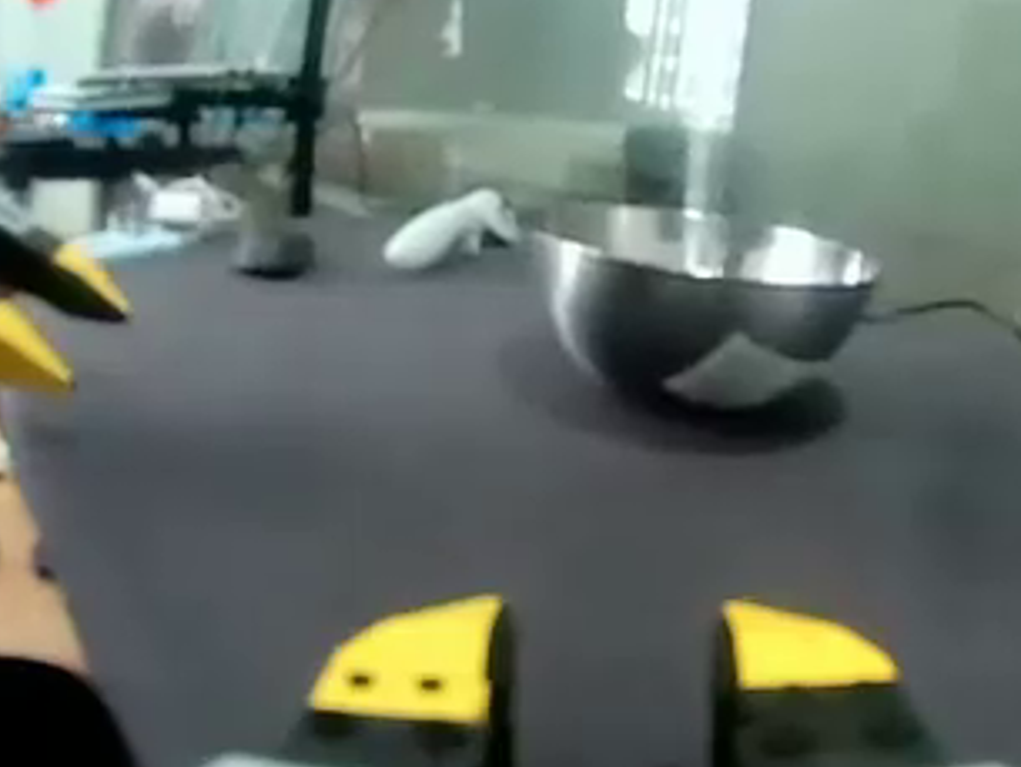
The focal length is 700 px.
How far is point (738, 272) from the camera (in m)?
0.45
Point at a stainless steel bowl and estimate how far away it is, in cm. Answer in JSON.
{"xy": [697, 309], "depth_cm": 30.0}
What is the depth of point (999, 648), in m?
0.20
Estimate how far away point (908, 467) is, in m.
0.34
